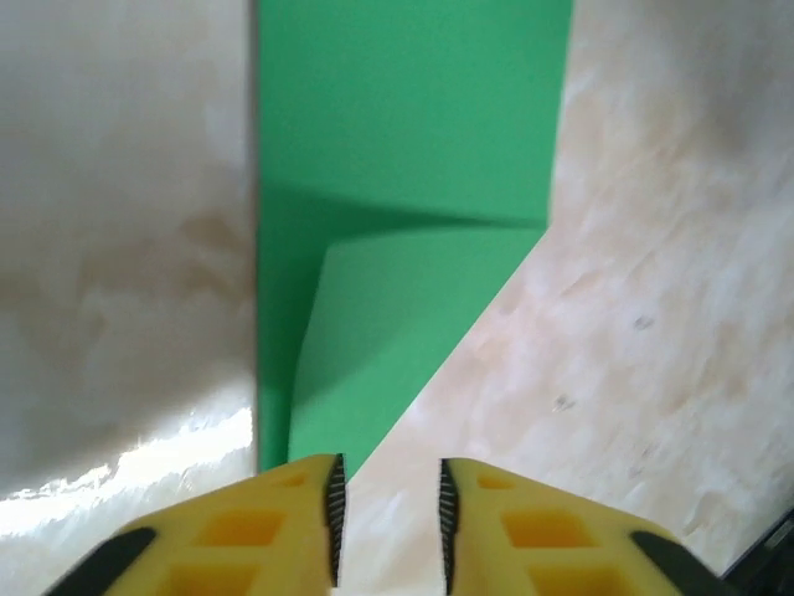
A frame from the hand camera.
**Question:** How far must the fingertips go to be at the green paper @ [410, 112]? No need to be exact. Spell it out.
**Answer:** three inches

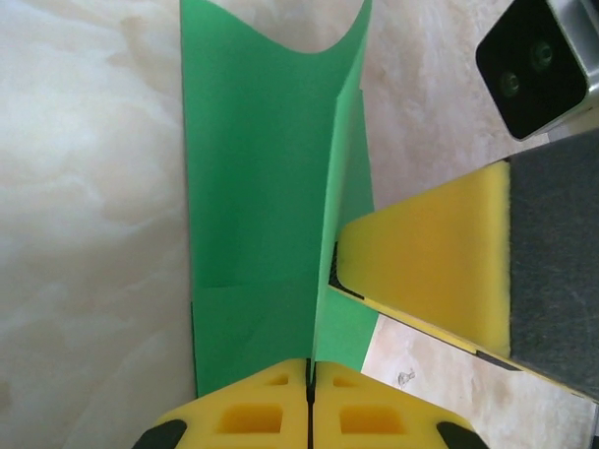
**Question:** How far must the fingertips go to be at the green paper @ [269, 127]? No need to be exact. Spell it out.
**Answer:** four inches

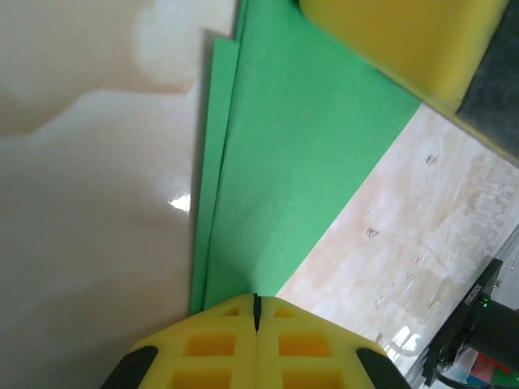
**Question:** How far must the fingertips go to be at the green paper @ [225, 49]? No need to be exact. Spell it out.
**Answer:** three inches

